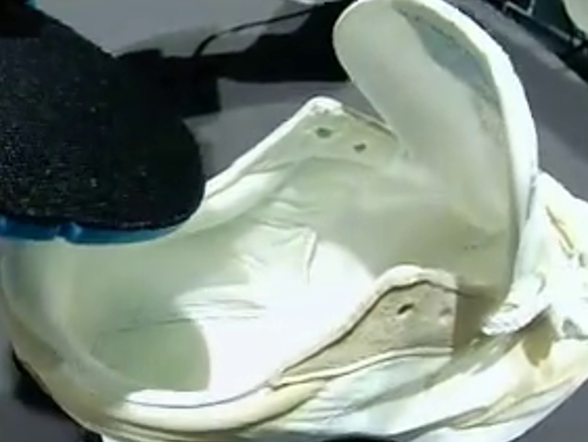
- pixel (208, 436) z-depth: 4.7 inches
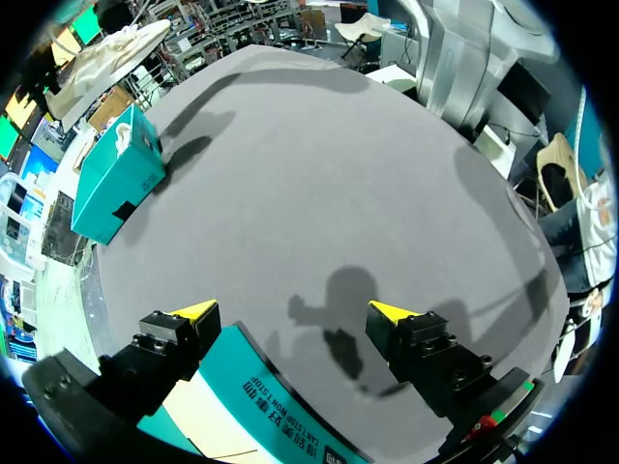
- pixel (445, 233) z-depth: 11.2 inches
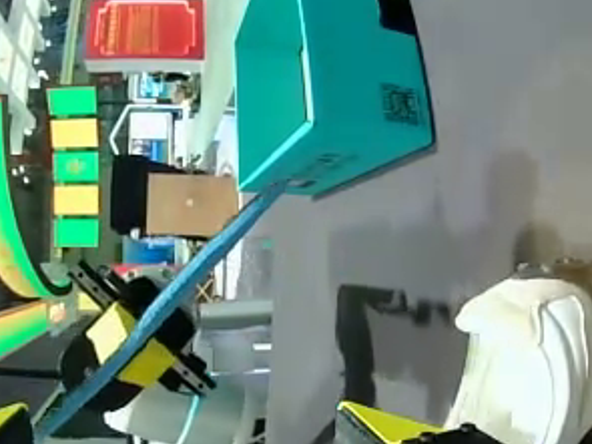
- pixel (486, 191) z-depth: 14.0 inches
